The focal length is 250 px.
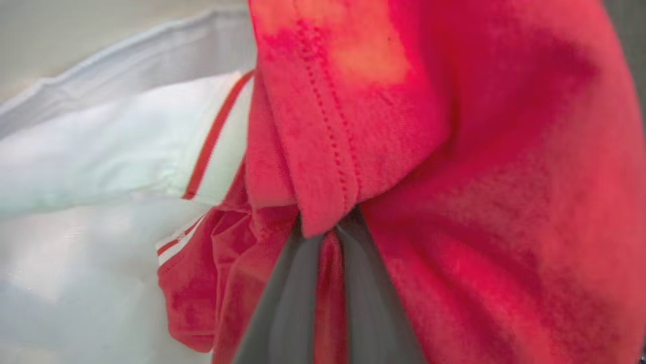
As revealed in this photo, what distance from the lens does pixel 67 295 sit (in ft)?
0.410

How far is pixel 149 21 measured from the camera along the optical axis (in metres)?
0.197

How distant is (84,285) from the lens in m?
0.130

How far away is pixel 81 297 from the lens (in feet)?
0.423

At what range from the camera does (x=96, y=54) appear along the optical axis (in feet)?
0.589

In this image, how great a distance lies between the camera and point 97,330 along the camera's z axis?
132mm
